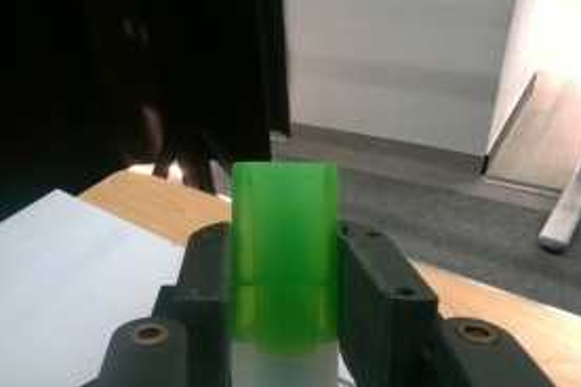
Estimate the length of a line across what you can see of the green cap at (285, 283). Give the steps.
Physical span ≈ 3.9 cm
Edge pixels: (285, 163), (285, 352)
Apparent span = 352 − 163 = 189 px
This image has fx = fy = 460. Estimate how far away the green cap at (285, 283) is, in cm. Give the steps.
Distance from the camera = focal length × physical span / apparent span = 460 × 3.9 / 189 = 9.5 cm
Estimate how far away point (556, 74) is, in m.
2.032
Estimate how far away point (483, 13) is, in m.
1.262
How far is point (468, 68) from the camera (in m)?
1.366
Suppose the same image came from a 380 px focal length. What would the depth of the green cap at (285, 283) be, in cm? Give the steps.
Distance from the camera = focal length × physical span / apparent span = 380 × 3.9 / 189 = 7.8 cm
